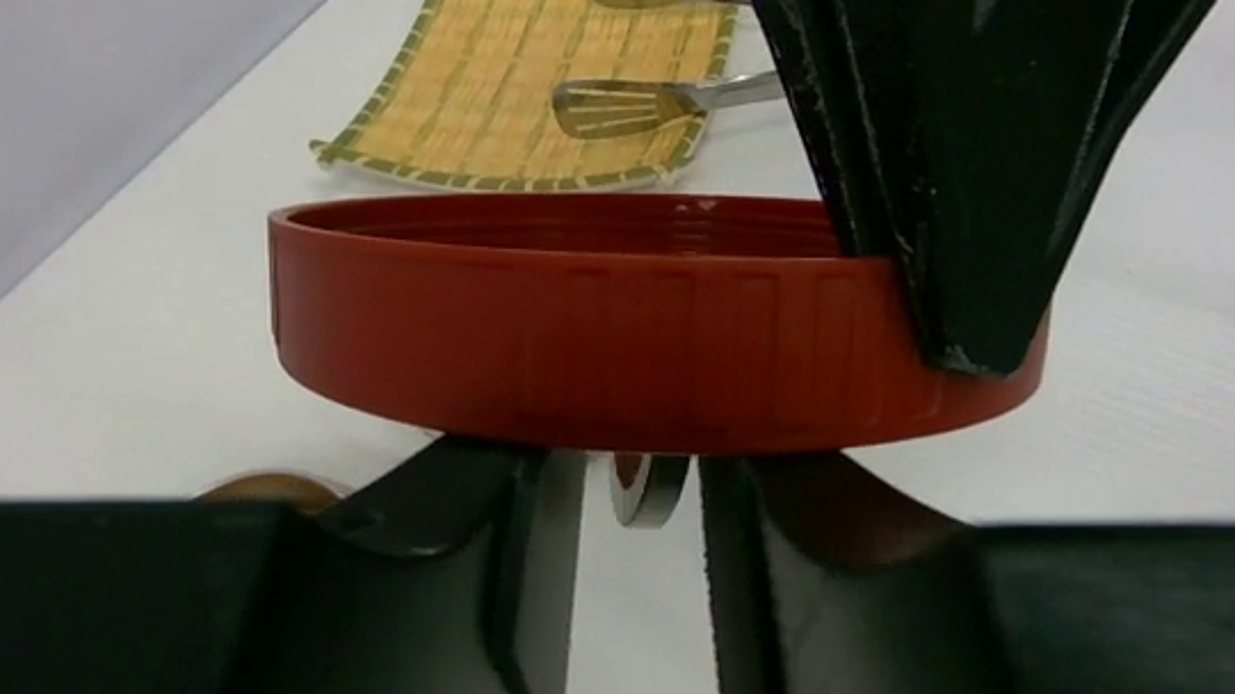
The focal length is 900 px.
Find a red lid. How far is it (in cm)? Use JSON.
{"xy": [594, 323], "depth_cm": 8.6}
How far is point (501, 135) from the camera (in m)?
0.51
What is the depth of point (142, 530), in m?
0.03
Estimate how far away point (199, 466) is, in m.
0.42
